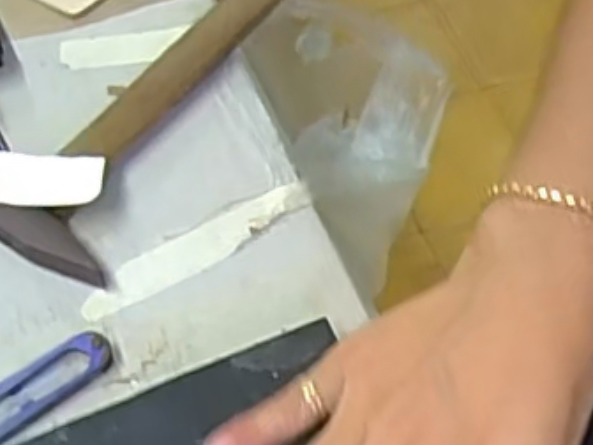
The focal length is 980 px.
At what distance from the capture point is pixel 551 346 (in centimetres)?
33.3

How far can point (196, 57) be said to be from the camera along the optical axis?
470 mm

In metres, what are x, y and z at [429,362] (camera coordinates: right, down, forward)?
(0.046, 0.048, 0.343)

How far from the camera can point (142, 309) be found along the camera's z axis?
41.5 cm

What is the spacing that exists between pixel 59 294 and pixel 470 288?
0.177 meters

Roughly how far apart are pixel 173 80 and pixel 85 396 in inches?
6.14

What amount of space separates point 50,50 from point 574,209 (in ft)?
0.893

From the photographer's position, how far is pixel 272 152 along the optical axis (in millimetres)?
464

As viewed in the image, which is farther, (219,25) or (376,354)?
(219,25)

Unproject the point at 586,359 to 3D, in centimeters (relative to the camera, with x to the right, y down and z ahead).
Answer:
(9.6, 4.5, 33.4)

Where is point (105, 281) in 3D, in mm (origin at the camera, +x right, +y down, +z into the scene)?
(-82, 25, 418)

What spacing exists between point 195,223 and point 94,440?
0.388ft

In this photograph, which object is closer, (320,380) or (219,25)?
(320,380)

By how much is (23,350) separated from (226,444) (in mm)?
105

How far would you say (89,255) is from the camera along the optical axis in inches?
16.41

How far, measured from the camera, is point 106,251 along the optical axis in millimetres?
426

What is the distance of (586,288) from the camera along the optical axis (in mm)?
336

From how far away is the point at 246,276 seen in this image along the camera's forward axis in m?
0.427

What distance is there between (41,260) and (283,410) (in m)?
0.130

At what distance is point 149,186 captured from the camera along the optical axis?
0.449 metres
